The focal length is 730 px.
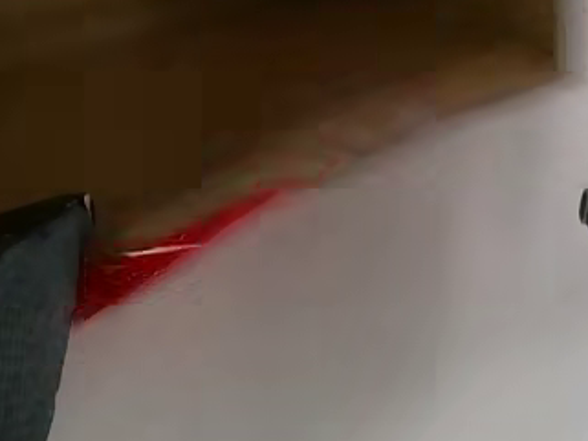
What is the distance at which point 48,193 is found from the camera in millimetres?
96

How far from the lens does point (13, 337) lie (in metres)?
0.075

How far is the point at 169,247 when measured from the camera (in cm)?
9.3

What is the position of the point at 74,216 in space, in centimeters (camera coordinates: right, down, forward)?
(-2.7, -0.1, 8.9)

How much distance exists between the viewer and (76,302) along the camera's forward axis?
94mm

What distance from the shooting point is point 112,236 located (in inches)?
3.68

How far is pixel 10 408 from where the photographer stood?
7.6 cm

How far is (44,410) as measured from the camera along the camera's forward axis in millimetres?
87

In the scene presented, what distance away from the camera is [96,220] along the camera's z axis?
0.094m

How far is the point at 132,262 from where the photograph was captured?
9.3 centimetres
